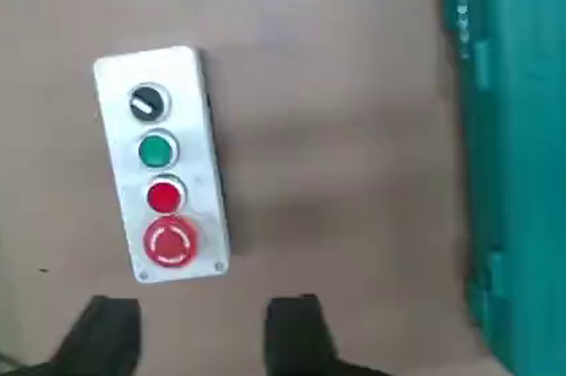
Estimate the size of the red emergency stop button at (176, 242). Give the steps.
Real span ≈ 3.7 cm
Edge pixels: (144, 242), (196, 242)
Apparent span = 196 - 144 = 52 px
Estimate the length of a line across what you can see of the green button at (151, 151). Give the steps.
Real span ≈ 2.3 cm
Edge pixels: (139, 151), (172, 151)
Apparent span = 172 - 139 = 33 px
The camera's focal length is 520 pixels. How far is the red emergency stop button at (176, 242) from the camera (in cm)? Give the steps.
Distance from the camera = focal length × real span / apparent span = 520 × 3.7 / 52 = 37.0 cm
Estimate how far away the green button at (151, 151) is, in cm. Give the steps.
Distance from the camera = focal length × real span / apparent span = 520 × 2.3 / 33 = 36.2 cm
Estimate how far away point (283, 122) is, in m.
0.43
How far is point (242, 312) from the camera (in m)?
0.47
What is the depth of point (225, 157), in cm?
43.7
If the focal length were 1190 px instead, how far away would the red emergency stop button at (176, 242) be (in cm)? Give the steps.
Distance from the camera = focal length × real span / apparent span = 1190 × 3.7 / 52 = 84.7 cm
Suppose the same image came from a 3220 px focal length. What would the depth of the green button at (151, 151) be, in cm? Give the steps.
Distance from the camera = focal length × real span / apparent span = 3220 × 2.3 / 33 = 224.4 cm
